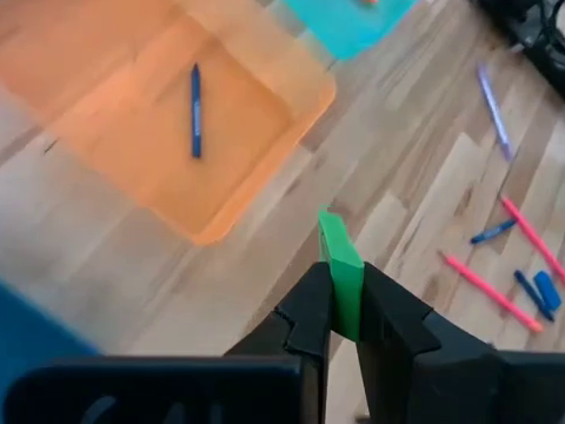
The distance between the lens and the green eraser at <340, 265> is 93 mm.
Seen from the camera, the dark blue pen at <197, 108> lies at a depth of 350 mm.
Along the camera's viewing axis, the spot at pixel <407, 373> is 60 mm out.
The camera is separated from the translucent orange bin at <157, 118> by 342 mm.
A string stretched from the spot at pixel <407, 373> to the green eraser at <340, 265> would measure 36 mm.
